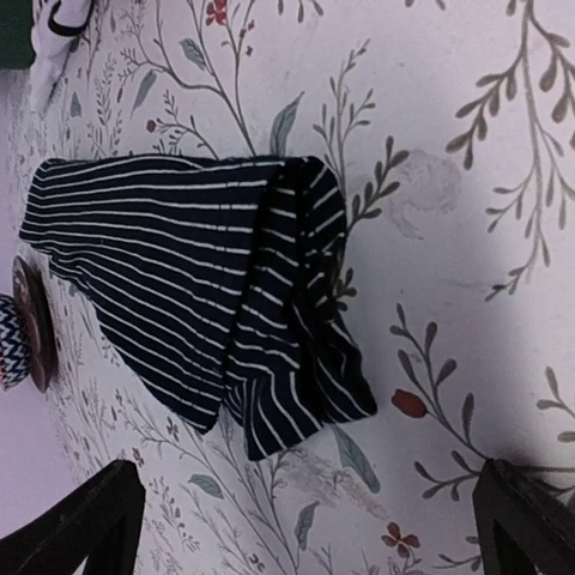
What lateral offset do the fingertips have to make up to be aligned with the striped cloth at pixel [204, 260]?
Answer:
Left: 35 millimetres
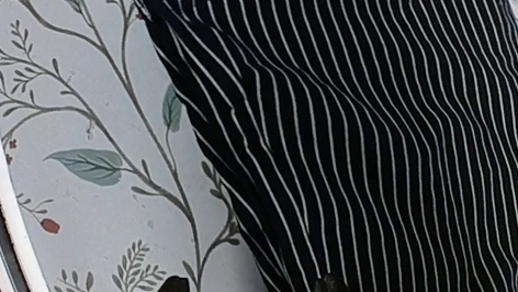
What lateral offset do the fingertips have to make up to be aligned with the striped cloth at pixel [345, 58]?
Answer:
Right: 42 millimetres
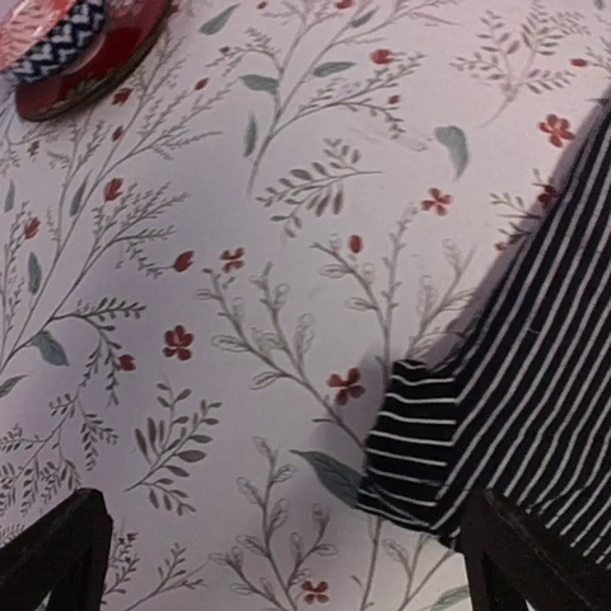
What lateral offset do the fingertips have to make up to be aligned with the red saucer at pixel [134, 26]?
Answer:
Left: 110 millimetres
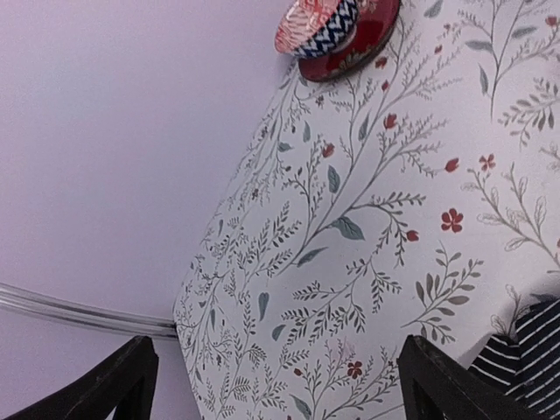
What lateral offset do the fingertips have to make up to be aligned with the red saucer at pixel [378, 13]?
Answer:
Right: 108 millimetres
